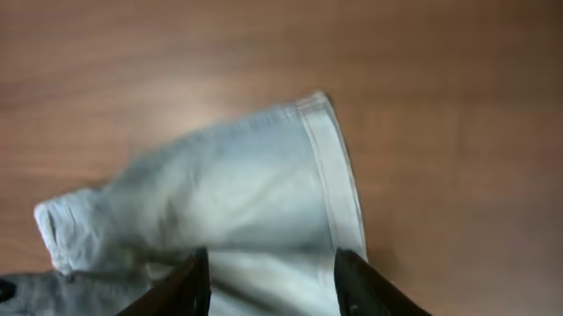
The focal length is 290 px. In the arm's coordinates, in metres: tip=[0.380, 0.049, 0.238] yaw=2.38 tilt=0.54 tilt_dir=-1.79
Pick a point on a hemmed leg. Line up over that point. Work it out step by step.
Hemmed leg: at (228, 193)
Going straight down, the gripper lands at: (343, 192)
Offset right in the image ≈ -0.150 m
Offset up in the image ≈ -0.006 m
Image right, in the arm's axes = (cos(yaw), sin(yaw)) = (cos(2.38), sin(2.38)) = (-0.724, 0.690)
Image up, in the arm's axes = (-sin(yaw), cos(yaw)) = (-0.690, -0.724)
Move = offset right × image right + offset up × image up = -0.150 × (-0.724, 0.690) + (-0.006) × (-0.690, -0.724) = (0.113, -0.099) m
New position = tip + move = (0.380, 0.049) + (0.113, -0.099) = (0.493, -0.050) m
Length of the move = √(0.113² + (-0.099)²) = 0.150 m
Already lined up (within 0.02 m)? 0.150 ≥ 0.02, so no
